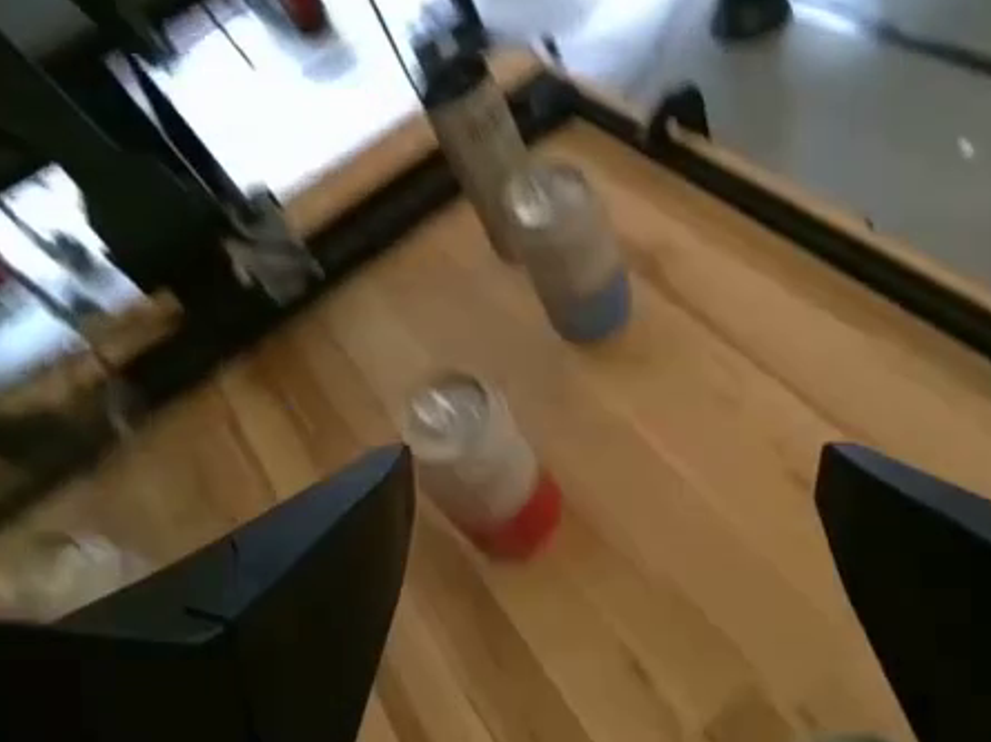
wrist-cam TCP alignment to the can located at (486, 482) (inches): left 1.9, then down 5.5
